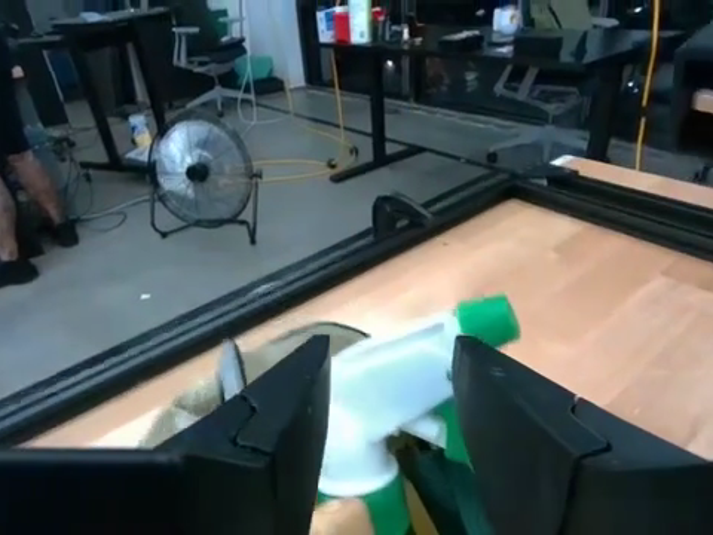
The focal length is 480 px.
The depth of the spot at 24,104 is 2.267 meters.
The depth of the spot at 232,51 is 4.345 meters.
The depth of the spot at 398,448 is 0.149 meters.
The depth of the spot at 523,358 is 0.365 meters.
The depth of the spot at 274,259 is 2.234 meters.
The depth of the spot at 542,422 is 0.068 meters.
